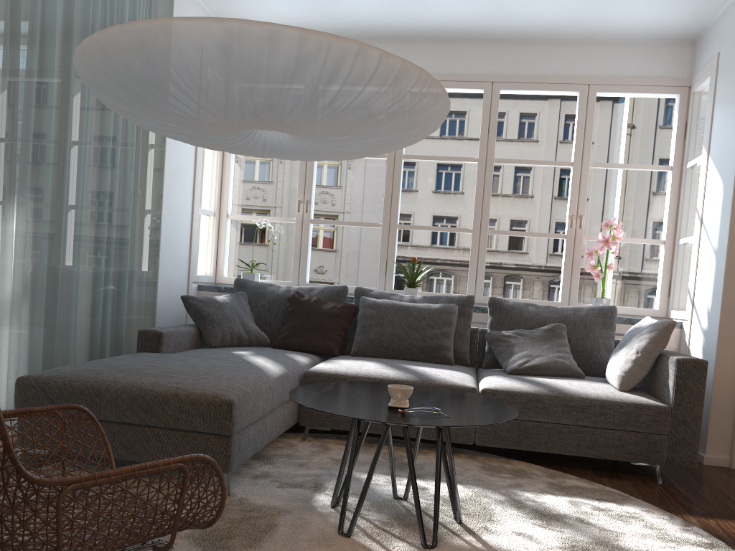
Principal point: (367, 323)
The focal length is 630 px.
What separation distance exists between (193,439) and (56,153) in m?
1.61

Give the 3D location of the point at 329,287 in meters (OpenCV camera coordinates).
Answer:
(-0.27, -0.25, 4.41)

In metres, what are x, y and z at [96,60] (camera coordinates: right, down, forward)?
(-0.91, -0.88, 2.12)

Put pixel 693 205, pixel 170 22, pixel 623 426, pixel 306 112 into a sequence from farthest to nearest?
pixel 693 205 → pixel 623 426 → pixel 306 112 → pixel 170 22

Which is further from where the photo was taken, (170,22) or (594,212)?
(594,212)

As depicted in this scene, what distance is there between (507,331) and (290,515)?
2.13m

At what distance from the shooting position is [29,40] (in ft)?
9.29

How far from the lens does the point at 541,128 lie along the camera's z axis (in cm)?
5594

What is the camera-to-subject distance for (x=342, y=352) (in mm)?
4390

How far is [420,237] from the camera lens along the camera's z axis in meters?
60.5

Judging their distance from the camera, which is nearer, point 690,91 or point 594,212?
point 690,91

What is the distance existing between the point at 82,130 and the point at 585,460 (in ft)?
10.6

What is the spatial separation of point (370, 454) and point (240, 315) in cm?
140

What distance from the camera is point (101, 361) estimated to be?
9.93 feet

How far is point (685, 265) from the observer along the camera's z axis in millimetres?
24808

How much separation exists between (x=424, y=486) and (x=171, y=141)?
283 cm

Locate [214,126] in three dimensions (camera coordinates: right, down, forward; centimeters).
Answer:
(-58, -75, 241)

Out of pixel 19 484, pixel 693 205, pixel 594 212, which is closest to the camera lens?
pixel 19 484

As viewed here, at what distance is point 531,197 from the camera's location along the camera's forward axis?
56.5 m

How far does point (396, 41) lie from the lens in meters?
4.82

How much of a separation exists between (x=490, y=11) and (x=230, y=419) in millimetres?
3326

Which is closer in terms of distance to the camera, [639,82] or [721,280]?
[721,280]

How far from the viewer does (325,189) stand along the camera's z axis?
62.2 m
